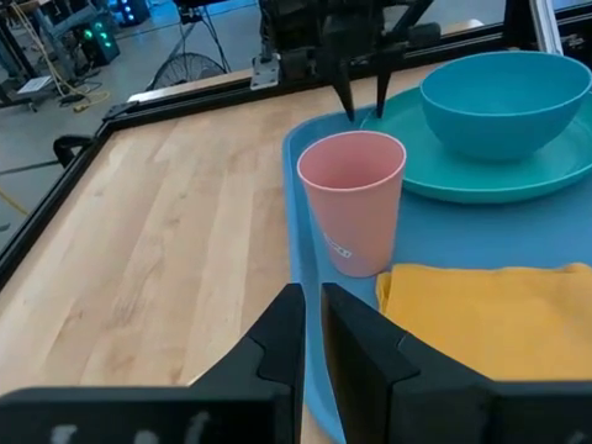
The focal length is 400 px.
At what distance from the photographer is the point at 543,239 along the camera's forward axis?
35.2cm

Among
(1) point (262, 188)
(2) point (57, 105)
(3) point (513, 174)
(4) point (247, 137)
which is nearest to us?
(3) point (513, 174)

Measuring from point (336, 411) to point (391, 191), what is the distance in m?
0.159

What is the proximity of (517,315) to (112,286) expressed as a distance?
37.3 cm

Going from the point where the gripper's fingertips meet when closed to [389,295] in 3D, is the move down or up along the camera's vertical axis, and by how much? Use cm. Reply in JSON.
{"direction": "down", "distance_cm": 3.9}

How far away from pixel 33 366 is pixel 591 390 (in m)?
0.429

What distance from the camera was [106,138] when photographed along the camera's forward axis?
0.718 m

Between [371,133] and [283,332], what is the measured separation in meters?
0.281

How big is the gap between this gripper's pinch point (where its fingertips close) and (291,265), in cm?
25.8

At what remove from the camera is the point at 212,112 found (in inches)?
27.93

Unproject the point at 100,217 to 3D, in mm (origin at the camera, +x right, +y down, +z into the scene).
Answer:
(-265, -6, 523)

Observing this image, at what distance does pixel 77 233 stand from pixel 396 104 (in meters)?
0.449

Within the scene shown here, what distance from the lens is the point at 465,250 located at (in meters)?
0.359

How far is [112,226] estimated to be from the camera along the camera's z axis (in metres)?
0.502

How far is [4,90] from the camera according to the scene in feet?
13.259

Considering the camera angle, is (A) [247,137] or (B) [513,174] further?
(A) [247,137]

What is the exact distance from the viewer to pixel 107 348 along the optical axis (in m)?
0.351

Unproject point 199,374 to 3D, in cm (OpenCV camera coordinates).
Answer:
(-7.8, 12.2, 31.4)

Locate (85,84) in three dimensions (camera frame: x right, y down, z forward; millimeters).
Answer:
(-2231, -1459, 4090)

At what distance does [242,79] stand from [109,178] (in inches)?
12.54

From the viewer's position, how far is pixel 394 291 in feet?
1.071

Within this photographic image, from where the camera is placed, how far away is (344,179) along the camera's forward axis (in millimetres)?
353

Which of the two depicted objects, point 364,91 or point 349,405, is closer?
point 349,405

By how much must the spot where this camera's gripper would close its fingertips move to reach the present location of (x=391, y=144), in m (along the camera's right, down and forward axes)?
(0.071, -0.081, 0.209)

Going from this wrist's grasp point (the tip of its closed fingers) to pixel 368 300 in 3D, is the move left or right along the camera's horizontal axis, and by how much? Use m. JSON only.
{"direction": "right", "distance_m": 0.057}

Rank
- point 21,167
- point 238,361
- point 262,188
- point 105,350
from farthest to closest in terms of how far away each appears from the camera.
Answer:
point 21,167 > point 262,188 > point 105,350 > point 238,361

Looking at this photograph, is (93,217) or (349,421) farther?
(93,217)
